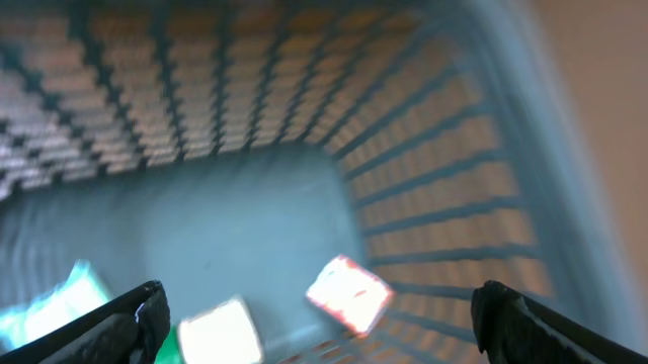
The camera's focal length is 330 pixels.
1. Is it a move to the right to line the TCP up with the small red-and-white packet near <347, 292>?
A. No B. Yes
B. Yes
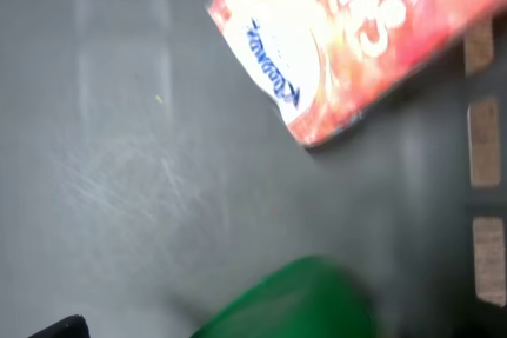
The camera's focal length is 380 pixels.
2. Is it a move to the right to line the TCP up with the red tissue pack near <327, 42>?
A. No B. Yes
B. Yes
